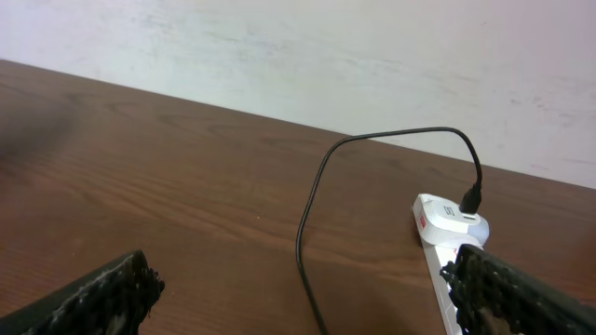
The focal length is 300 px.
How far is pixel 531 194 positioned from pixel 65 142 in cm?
74.1

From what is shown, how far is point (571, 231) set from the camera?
428 mm

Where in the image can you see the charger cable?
(310, 201)

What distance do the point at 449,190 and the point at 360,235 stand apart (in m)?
0.209

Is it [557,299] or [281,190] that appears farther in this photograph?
[281,190]

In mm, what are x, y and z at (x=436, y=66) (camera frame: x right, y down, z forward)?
(249, -176, 531)

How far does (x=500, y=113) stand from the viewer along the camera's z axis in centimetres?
54.8

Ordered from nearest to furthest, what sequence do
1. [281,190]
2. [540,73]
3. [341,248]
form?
[341,248]
[281,190]
[540,73]

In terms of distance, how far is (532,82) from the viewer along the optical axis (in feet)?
1.689

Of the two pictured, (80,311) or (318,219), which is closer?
(80,311)

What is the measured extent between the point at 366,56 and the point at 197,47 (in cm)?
32.4

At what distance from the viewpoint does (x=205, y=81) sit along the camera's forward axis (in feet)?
2.034

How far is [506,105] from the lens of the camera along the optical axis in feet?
1.773

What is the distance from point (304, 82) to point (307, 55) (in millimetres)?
51

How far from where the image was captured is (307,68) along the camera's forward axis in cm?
57.1

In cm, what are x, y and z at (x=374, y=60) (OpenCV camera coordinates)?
(14.3, -19.2, 54.3)

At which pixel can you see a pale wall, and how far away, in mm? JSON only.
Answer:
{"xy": [298, 56], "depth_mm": 564}

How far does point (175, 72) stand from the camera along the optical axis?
621 mm

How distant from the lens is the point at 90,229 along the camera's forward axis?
12.11 inches
